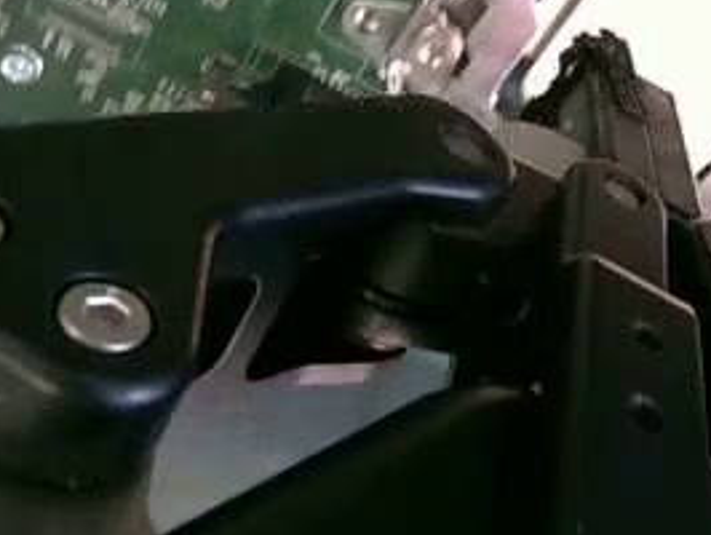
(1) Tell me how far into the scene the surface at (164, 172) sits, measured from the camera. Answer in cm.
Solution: around 9.4 centimeters
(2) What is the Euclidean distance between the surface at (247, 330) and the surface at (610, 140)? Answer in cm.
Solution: around 6.0 centimeters
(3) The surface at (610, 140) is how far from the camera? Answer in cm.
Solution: around 13.7 centimeters
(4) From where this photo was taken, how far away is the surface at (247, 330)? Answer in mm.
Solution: around 102 millimeters
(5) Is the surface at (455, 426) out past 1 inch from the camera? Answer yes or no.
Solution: yes
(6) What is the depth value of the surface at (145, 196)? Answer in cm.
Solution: around 9.0 centimeters
